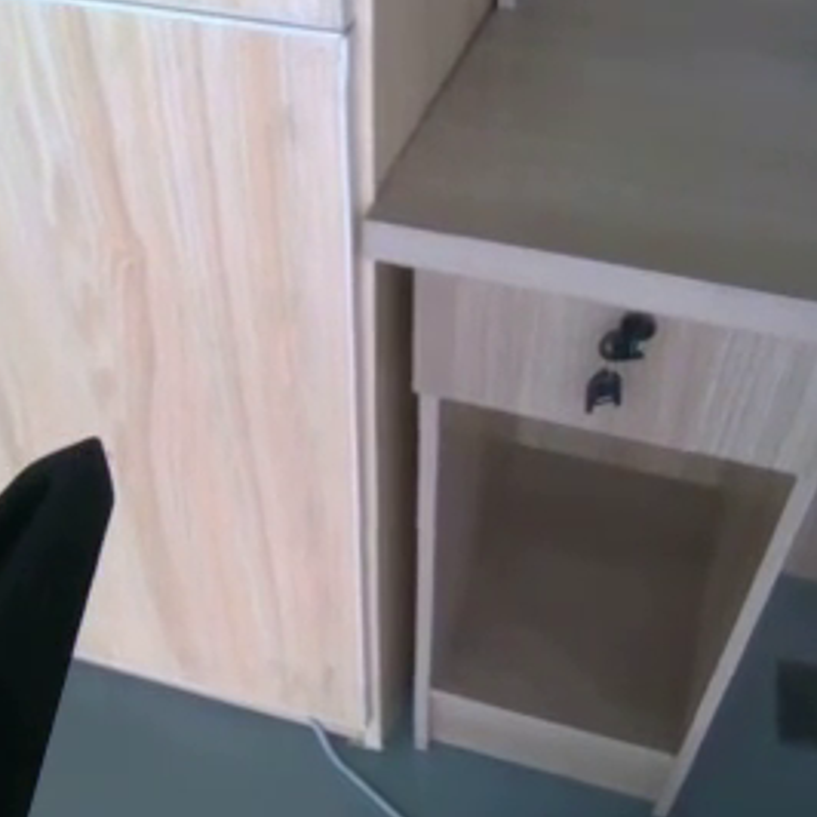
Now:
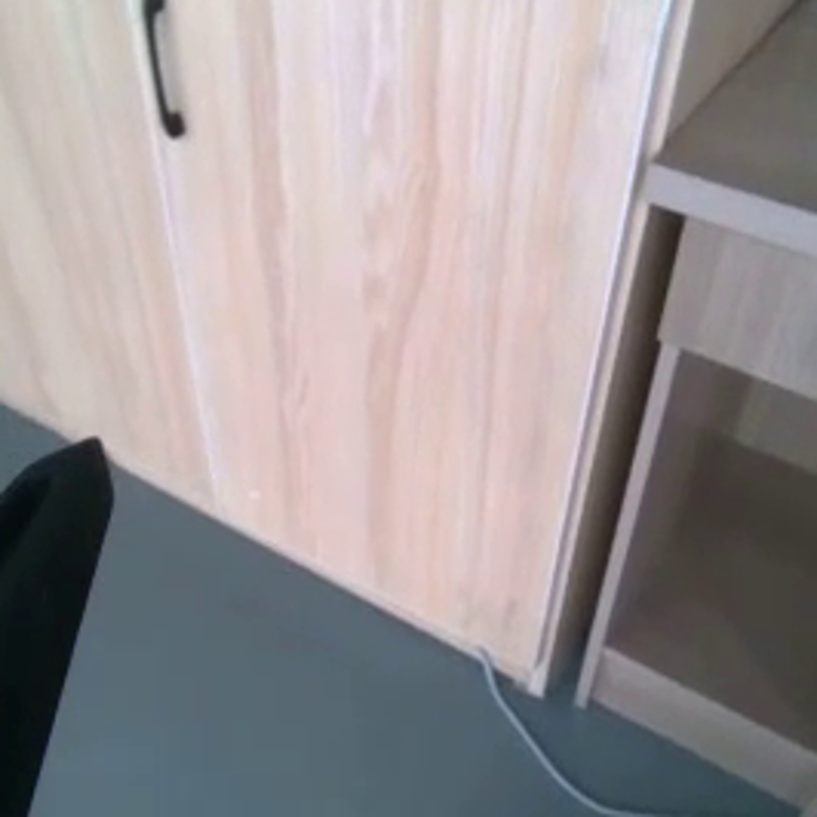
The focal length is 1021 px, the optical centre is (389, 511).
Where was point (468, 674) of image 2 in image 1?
[302, 744]
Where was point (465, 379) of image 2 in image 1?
[224, 461]
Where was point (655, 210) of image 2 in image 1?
[381, 266]
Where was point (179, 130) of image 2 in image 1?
out of view
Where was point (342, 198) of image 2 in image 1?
[44, 294]
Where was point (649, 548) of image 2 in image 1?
[456, 581]
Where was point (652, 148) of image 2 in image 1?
[364, 204]
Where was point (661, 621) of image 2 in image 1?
[480, 654]
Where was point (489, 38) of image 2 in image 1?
[162, 110]
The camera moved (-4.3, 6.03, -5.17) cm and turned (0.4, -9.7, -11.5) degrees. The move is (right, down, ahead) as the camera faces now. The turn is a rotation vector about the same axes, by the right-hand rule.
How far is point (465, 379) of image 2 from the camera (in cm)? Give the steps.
In image 1: (224, 461)
Lens distortion: small
With the camera's turn undone = (224, 461) rotated by (-0.4, 9.7, 11.5) degrees = (410, 454)
Shift in y = 454 - 379 = 75 px
Pixels from centre = 454 - 511 = -57 px
Depth = (focal length × move down - pixels from centre × move ahead) / shift = (1021 × 6.03 - (-57) × (-5.17)) / 75 = (6156.63 - 294.69) / 75 = 5861.94 / 75 = 78.2 cm
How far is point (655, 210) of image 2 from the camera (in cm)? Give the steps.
In image 1: (381, 266)
Lens distortion: small
With the camera's turn undone = (381, 266) rotated by (-0.4, 9.7, 11.5) degrees = (603, 290)
Shift in y = 290 - 210 = 80 px
Pixels from centre = 290 - 511 = -221 px
Depth = (focal length × move down - pixels from centre × move ahead) / shift = (1021 × 6.03 - (-221) × (-5.17)) / 80 = (6156.63 - 1142.57) / 80 = 5014.06 / 80 = 62.7 cm
